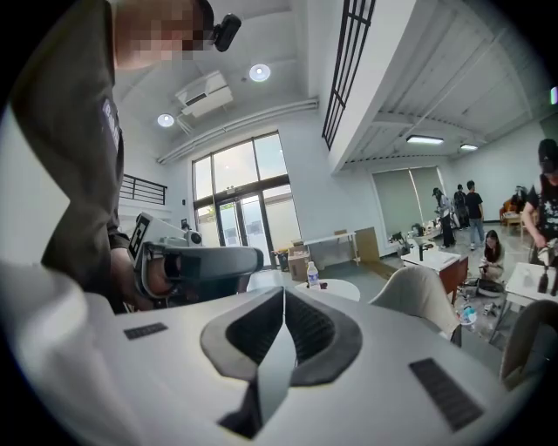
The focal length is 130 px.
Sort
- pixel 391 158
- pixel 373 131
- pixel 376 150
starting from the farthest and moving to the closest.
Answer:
pixel 391 158 → pixel 376 150 → pixel 373 131

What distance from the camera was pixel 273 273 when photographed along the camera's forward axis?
3536 millimetres

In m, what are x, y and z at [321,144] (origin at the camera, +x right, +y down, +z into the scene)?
(1.172, -2.351, 3.579)

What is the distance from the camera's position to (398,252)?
3072 millimetres

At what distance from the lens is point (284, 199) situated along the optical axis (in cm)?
392.3

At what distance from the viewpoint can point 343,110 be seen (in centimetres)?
194.4

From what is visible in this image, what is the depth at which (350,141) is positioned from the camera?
6.425ft

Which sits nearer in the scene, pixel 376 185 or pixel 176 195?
pixel 376 185

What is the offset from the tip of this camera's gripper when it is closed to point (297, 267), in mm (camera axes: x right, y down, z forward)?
(335, 957, 2649)

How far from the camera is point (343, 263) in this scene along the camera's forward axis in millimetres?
3175

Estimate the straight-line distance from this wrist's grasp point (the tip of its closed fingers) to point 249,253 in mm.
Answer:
34

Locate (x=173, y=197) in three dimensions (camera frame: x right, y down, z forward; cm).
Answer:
(-415.5, -92.5, 415.7)

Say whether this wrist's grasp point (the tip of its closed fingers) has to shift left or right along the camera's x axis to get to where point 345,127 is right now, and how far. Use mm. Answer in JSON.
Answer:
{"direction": "right", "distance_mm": 1132}

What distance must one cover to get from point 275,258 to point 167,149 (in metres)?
6.015

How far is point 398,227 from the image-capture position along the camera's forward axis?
3.370m

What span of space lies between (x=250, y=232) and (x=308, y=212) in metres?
1.850

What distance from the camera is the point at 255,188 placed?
3997mm

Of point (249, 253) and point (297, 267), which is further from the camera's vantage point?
point (297, 267)

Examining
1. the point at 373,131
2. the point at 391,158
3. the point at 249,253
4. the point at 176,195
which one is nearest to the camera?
the point at 249,253

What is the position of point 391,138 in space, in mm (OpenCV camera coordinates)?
(2498, -1912, 2186)

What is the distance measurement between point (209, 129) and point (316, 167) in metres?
3.944

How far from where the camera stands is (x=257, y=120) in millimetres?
3616

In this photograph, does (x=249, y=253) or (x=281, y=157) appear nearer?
(x=249, y=253)

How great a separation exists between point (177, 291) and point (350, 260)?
380.1cm

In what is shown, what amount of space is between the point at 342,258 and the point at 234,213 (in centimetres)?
348.3

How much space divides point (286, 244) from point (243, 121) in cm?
418.3

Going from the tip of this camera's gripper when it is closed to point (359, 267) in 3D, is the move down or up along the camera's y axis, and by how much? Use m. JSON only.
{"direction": "down", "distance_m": 1.005}
